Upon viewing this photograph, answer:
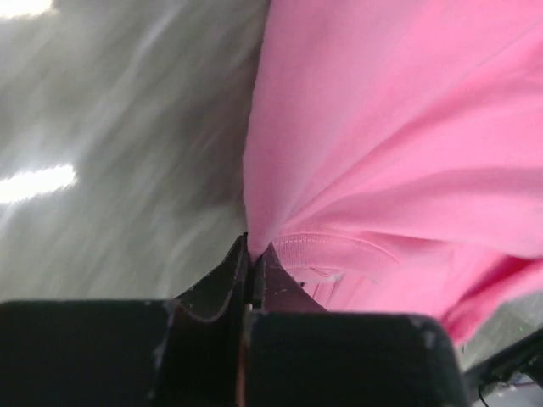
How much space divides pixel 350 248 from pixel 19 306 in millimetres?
188

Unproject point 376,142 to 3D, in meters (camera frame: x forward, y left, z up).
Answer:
(0.171, -0.055, 0.033)

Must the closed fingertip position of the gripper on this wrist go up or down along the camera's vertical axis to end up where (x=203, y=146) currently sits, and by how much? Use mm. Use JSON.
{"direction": "up", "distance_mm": 44}

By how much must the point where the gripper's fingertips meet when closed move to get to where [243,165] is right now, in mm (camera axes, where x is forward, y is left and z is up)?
(11, 7, 37)

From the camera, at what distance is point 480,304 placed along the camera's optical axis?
0.999 feet

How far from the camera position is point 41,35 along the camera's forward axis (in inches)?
4.26

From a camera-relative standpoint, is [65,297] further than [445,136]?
No

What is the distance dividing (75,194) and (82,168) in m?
0.013

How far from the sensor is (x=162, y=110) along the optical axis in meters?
0.135

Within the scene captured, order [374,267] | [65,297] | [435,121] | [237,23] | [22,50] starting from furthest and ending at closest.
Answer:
[374,267], [435,121], [65,297], [237,23], [22,50]

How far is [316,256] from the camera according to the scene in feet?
0.640

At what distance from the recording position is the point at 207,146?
0.149 meters

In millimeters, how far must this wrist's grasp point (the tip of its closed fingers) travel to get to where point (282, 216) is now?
21

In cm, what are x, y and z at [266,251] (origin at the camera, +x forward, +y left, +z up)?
(12.4, 0.1, -1.7)

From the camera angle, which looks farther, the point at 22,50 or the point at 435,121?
the point at 435,121

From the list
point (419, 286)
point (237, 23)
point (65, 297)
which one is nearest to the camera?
point (237, 23)

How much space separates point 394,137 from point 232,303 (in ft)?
0.450

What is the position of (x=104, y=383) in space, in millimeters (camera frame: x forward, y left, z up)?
(29, 15, -16)

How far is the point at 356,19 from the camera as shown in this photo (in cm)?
13.8

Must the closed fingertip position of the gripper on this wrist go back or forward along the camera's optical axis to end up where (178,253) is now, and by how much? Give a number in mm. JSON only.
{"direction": "forward", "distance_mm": 23}

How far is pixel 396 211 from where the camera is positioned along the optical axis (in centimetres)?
20.4

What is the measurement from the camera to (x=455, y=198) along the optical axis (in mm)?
219

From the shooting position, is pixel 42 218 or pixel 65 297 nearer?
pixel 42 218

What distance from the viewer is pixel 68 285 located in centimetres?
15.6

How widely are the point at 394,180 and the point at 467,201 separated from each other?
67mm

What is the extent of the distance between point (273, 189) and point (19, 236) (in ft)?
0.363

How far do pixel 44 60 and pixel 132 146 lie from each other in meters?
0.041
